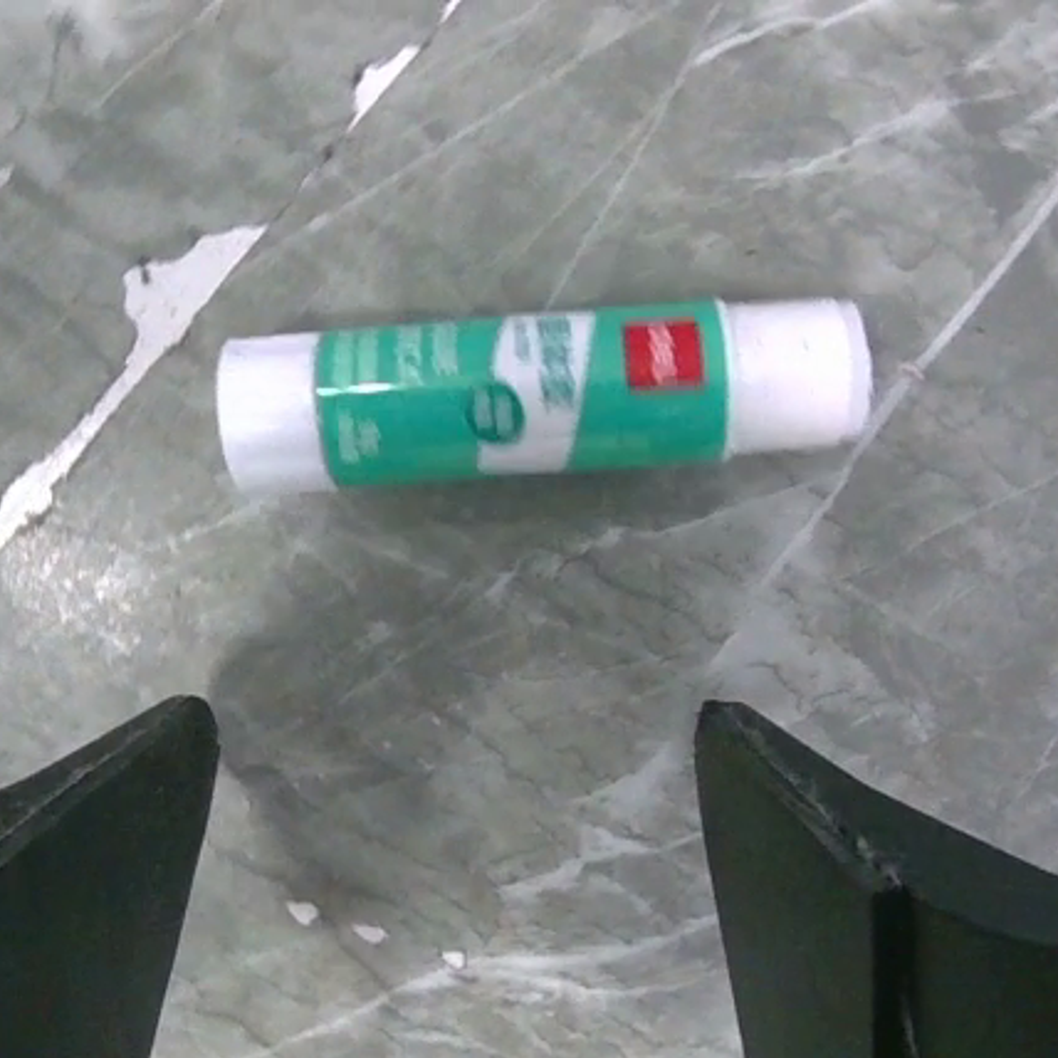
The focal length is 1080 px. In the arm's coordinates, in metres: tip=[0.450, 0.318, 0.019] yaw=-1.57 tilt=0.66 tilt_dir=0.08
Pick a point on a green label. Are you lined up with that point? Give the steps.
Green label: pixel (540, 394)
Spot straight below the gripper: (458, 711)
Offset right in the picture ~ 0.012 m
Offset up in the picture ~ 0.045 m
Picture right, in the arm's axes = (cos(yaw), sin(yaw)) = (cos(-1.57), sin(-1.57)) = (0.001, -1.000)
Picture up, in the arm's axes = (-sin(yaw), cos(yaw)) = (1.000, 0.001)
Move = offset right * picture right + offset up * picture up = 0.012 * (0.001, -1.000) + 0.045 * (1.000, 0.001) = (0.045, -0.012) m
Goal = tip + move = (0.450, 0.318) + (0.045, -0.012) = (0.495, 0.306) m
Distance to move = sqrt(0.045**2 + (-0.012)**2) = 0.047 m
Lined up (within 0.02 m)? 0.047 >= 0.02, so no
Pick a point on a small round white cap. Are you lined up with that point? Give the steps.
Small round white cap: pixel (794, 339)
Spot straight below the gripper: (458, 711)
Offset right in the picture ~ 0.043 m
Offset up in the picture ~ 0.052 m
Picture right, in the arm's axes = (cos(yaw), sin(yaw)) = (cos(-1.57), sin(-1.57)) = (0.001, -1.000)
Picture up, in the arm's axes = (-sin(yaw), cos(yaw)) = (1.000, 0.001)
Move = offset right * picture right + offset up * picture up = 0.043 * (0.001, -1.000) + 0.052 * (1.000, 0.001) = (0.052, -0.043) m
Goal = tip + move = (0.450, 0.318) + (0.052, -0.043) = (0.502, 0.275) m
Distance to move = sqrt(0.052**2 + (-0.043)**2) = 0.067 m
Lined up (within 0.02 m)? 0.067 >= 0.02, so no
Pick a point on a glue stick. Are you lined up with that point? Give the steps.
Glue stick: pixel (705, 381)
Spot straight below the gripper: (458, 711)
Offset right in the picture ~ 0.032 m
Offset up in the picture ~ 0.047 m
Picture right, in the arm's axes = (cos(yaw), sin(yaw)) = (cos(-1.57), sin(-1.57)) = (0.001, -1.000)
Picture up, in the arm's axes = (-sin(yaw), cos(yaw)) = (1.000, 0.001)
Move = offset right * picture right + offset up * picture up = 0.032 * (0.001, -1.000) + 0.047 * (1.000, 0.001) = (0.047, -0.032) m
Goal = tip + move = (0.450, 0.318) + (0.047, -0.032) = (0.497, 0.286) m
Distance to move = sqrt(0.047**2 + (-0.032)**2) = 0.057 m
Lined up (within 0.02 m)? 0.057 >= 0.02, so no
